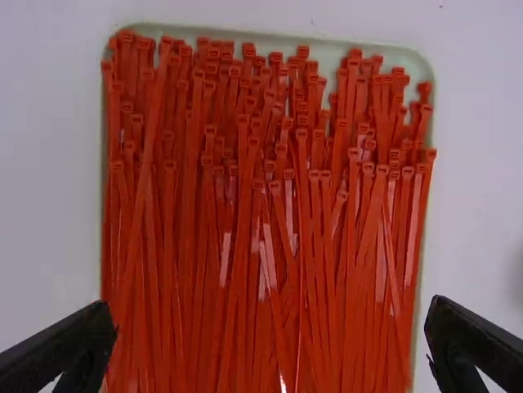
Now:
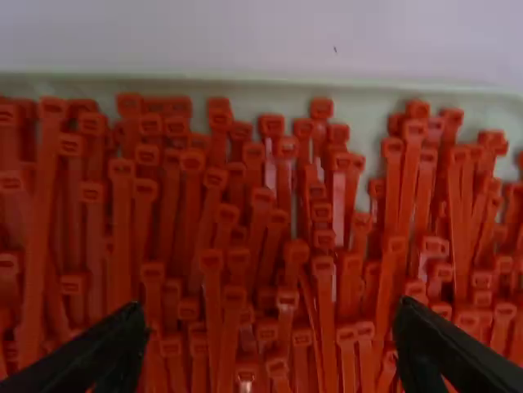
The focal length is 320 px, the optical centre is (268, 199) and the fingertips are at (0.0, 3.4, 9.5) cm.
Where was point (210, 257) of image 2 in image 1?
[242, 119]
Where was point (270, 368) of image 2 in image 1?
[271, 186]
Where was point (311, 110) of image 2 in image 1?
[298, 52]
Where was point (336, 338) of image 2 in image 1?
[308, 175]
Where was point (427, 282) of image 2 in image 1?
[363, 152]
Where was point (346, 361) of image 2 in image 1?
[313, 190]
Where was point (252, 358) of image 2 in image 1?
[261, 176]
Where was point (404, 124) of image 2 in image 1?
[348, 62]
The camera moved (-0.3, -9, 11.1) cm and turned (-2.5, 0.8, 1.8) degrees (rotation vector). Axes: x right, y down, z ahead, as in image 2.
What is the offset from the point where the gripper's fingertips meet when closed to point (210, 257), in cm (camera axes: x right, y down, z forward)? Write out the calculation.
In image 1: (242, 119)
Lens distortion: small
Without the rotation = (242, 119) rotated by (2.5, -0.8, -1.8) degrees = (234, 105)
Disparity in y = 105 - 257 = -152 px
Pixels from centre = 105 - 199 = -94 px
Depth = (focal length * move down - pixels from centre * move ahead) / disparity = (320 * (-9) - (-94) * 11.1) / (-152) = (-2880 - (-1043.4)) / (-152) = -1836.6 / (-152) = 12.1 cm
Right of the camera = (x - centre x) * depth / focal length = (210 - 268) * 12.1 / 320 = -2.2 cm
Down from the camera = (y - centre y) * depth / focal length = (257 - 199) * 12.1 / 320 = 2.2 cm
From the fingertips = (right, down, depth) - fingertips = (-2.2, 2.2, 12.1) - (0.0, 3.4, 9.5) = (-2.2, -1.2, 2.6) cm
Between the fingers? no
